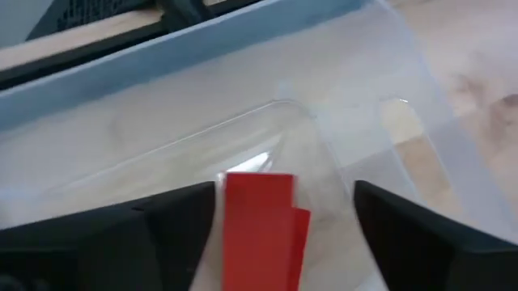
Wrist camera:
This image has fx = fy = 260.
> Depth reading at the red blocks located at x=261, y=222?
In camera coordinates, the red blocks located at x=261, y=222 has a depth of 131 mm.
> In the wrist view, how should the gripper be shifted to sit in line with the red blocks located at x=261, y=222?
The lateral and vertical move bringing the gripper in line with the red blocks located at x=261, y=222 is 11 mm left and 24 mm down.
